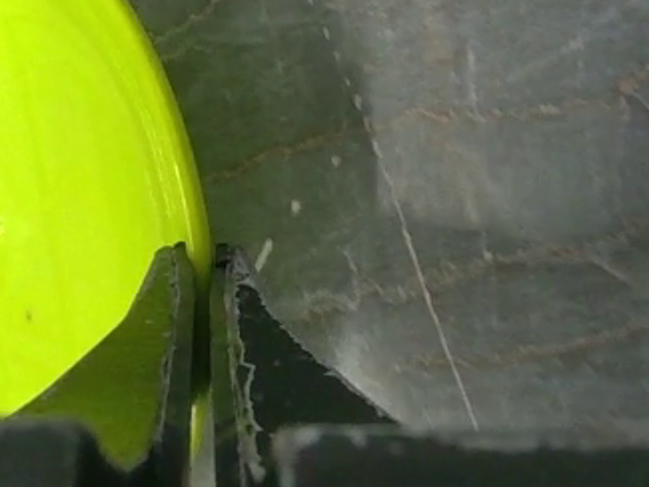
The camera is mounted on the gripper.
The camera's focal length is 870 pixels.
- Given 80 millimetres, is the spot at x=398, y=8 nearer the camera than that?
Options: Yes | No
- No
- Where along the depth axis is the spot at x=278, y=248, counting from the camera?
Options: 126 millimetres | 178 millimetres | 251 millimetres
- 178 millimetres
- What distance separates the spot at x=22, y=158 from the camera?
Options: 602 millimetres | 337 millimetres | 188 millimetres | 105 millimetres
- 188 millimetres
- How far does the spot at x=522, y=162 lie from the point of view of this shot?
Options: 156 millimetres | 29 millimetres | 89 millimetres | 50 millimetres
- 156 millimetres
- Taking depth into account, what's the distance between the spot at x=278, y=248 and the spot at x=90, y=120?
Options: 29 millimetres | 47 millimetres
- 47 millimetres
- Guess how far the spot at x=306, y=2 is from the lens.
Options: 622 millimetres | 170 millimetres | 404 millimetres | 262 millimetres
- 170 millimetres
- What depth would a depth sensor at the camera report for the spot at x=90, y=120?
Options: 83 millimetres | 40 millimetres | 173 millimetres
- 173 millimetres
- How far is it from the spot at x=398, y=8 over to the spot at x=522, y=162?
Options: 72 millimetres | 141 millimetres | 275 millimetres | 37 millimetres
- 37 millimetres
